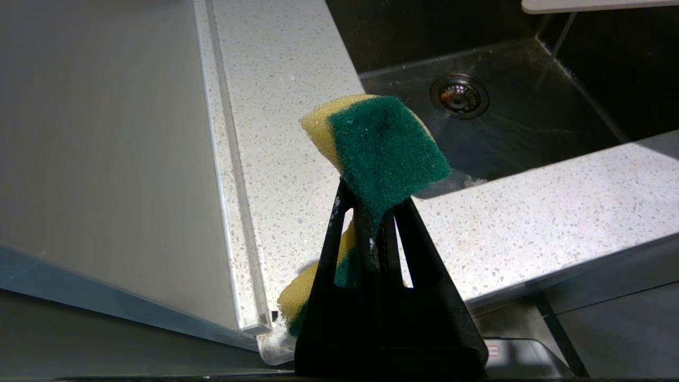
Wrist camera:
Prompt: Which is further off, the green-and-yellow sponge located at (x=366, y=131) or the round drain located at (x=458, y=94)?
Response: The round drain

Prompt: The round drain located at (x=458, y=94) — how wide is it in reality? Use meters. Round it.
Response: About 0.12 m

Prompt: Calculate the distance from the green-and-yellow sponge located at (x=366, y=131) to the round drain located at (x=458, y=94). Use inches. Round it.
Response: About 27 in

